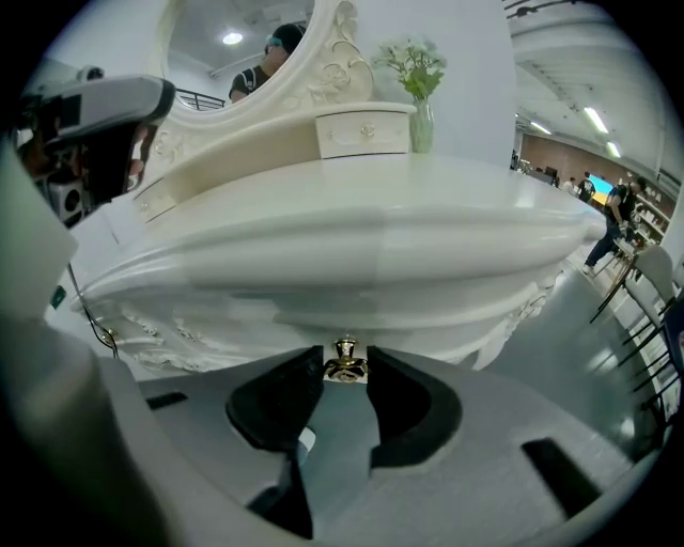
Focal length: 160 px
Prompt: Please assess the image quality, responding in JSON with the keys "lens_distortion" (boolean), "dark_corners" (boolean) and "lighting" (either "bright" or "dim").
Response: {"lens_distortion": true, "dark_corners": true, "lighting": "bright"}

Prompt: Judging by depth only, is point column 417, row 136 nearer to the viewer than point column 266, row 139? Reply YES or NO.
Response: NO.

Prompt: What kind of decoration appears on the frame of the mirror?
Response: Carved scroll and floral relief

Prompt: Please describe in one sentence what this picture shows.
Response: A wide-angle view from a gripper shows its black jaws at a gold knob on an ornate white dressing table with a mirror and a vase of flowers, with people and chairs in the room behind.

